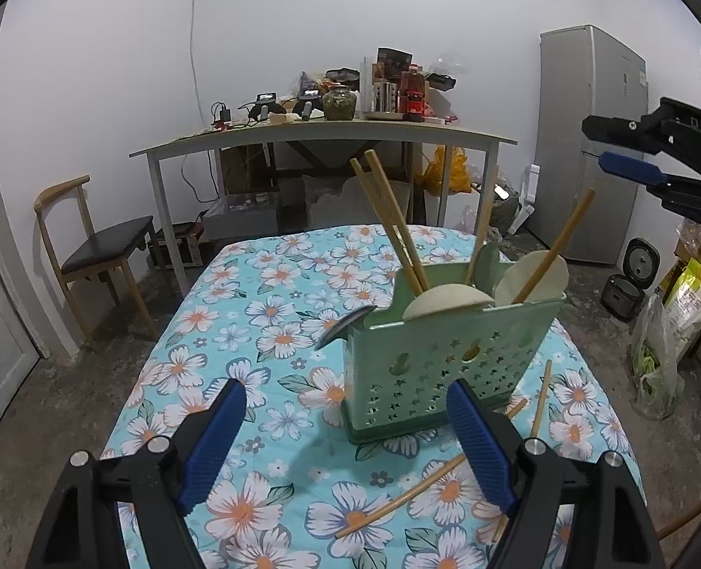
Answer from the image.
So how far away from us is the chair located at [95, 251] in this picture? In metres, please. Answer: 0.83 m
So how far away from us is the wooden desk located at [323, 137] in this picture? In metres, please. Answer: 0.78 m
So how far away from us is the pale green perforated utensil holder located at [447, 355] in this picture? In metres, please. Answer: 0.21 m
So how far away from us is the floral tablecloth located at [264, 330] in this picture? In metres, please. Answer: 0.37 m
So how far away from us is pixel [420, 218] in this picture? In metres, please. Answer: 1.70 m
